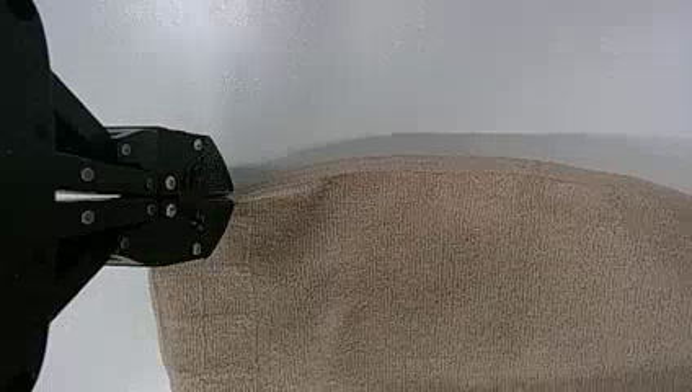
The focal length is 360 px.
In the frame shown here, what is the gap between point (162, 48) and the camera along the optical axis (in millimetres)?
201

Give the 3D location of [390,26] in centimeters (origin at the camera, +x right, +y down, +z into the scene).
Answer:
(2.1, -8.7, 18.3)

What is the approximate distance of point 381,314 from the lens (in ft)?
0.691

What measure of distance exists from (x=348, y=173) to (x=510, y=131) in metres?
0.090

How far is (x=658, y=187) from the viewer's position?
0.186 metres

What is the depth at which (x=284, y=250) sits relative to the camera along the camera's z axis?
0.208 metres

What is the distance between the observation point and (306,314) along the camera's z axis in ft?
0.699

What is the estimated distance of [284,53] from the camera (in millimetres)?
192

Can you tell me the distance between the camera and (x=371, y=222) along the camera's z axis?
0.203m

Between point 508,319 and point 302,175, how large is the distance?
14.3 centimetres

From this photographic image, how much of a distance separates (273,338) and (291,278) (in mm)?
41

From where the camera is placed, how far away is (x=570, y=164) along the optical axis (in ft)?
0.625

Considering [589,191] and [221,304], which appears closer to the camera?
[589,191]

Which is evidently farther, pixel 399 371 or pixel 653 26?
pixel 399 371

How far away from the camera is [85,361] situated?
0.238m

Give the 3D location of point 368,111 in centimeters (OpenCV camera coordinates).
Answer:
(0.9, -4.5, 19.1)

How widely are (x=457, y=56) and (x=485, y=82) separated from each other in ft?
0.065

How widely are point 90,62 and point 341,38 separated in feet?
0.491

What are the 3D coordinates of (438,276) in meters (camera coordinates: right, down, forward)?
(0.050, 0.048, 0.204)

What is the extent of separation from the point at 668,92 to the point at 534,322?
5.39 inches
